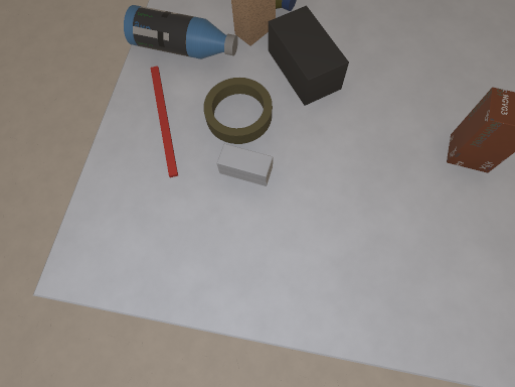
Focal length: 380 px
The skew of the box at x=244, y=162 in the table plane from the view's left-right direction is 18°.
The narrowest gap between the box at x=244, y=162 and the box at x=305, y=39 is 113 mm.
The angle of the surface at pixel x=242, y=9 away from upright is 0°.
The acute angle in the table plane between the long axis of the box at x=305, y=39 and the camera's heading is 23°.
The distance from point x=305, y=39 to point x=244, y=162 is 203 mm.
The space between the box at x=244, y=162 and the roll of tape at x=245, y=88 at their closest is 19 mm.
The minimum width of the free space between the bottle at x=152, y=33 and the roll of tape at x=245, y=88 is 41 mm.
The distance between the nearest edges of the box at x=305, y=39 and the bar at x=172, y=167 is 179 mm.
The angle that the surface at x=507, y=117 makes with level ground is 1°.
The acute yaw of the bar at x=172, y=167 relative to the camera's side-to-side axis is 76°.
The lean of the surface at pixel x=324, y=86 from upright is 0°.
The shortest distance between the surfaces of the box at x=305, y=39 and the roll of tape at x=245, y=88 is 44 mm.
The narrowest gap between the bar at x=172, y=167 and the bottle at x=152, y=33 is 24 mm.
